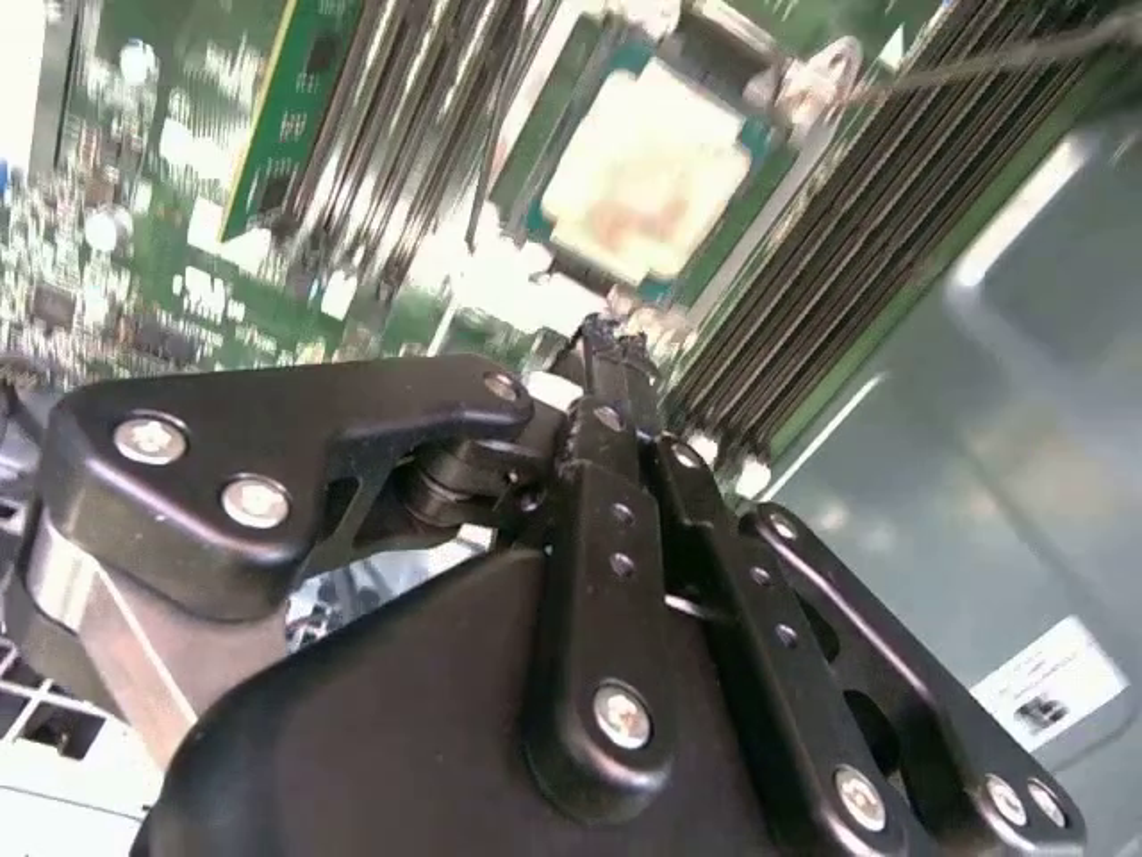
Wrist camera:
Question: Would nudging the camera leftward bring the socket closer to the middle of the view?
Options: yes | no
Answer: no

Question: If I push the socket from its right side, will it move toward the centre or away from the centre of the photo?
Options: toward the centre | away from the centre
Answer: toward the centre

